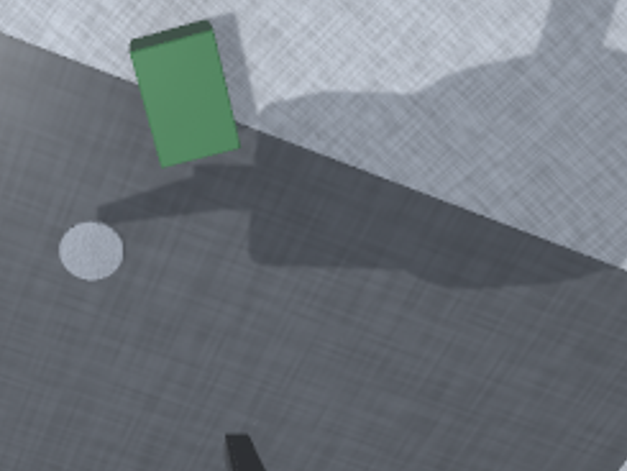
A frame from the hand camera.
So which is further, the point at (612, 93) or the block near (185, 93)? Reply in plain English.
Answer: The farther one is the point at (612, 93).
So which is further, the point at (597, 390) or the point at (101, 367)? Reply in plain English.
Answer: The farther one is the point at (597, 390).
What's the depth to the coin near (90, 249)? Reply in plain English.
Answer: About 271 millimeters.
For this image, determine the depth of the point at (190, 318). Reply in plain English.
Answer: The point at (190, 318) sits about 293 millimeters away.
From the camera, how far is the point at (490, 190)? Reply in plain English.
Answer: Roughly 295 millimeters.
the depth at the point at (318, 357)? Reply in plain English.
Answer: I'd estimate 311 millimeters.
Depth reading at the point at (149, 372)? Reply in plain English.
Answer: 299 millimeters or so.
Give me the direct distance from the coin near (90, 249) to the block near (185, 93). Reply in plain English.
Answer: 72 millimeters
